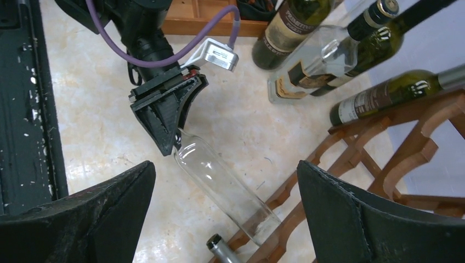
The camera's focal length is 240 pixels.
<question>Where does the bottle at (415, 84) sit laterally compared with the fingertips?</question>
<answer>Right by 29.6 centimetres</answer>
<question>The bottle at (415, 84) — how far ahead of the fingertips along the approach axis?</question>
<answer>~21.8 centimetres</answer>
